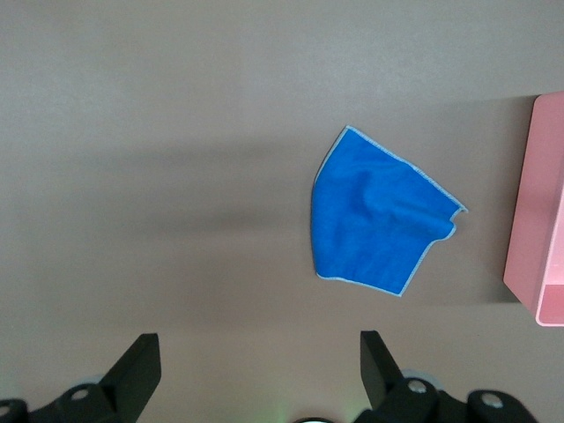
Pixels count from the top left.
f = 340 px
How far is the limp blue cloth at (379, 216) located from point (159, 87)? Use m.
0.383m

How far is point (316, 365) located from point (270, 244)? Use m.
0.258m

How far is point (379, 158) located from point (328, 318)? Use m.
0.294m

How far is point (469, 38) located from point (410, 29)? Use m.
0.081m

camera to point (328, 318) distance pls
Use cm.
60.7cm

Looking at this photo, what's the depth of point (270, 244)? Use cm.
57.0cm

